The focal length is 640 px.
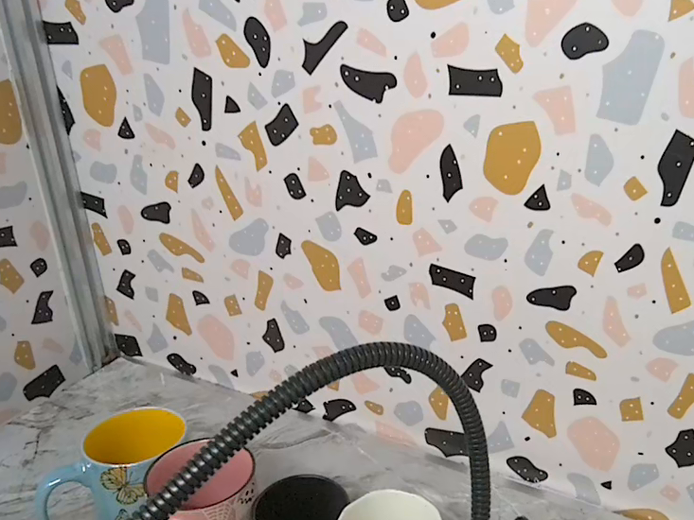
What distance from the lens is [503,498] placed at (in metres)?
0.65

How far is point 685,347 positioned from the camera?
562mm

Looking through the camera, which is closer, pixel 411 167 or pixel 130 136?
pixel 411 167

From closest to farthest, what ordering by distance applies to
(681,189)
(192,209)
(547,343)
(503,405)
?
(681,189), (547,343), (503,405), (192,209)

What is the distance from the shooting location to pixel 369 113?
669 millimetres

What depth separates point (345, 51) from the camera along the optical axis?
0.66 meters

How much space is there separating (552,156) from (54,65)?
1.976 feet

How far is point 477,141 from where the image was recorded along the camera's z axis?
0.62m

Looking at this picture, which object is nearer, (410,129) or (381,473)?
(410,129)

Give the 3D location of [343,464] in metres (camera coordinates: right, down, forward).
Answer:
(-0.001, 0.222, 0.716)

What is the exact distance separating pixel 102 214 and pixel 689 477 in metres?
0.78

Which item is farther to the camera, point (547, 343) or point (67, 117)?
point (67, 117)

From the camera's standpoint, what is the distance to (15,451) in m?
0.76

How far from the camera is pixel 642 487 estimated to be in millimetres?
621

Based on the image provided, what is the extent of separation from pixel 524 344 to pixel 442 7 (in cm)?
31.2

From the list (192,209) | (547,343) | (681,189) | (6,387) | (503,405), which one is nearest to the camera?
(681,189)

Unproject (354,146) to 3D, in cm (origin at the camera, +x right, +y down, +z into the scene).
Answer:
(1.4, -10.5, 68.9)

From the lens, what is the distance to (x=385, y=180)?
0.68 meters

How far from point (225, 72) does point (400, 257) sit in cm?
25.8

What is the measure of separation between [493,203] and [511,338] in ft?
0.44

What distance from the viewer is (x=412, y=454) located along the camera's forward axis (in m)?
0.72

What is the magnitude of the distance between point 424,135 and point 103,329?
1.875 ft

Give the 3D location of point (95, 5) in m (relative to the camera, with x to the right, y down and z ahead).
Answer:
(-0.262, -0.250, 0.799)
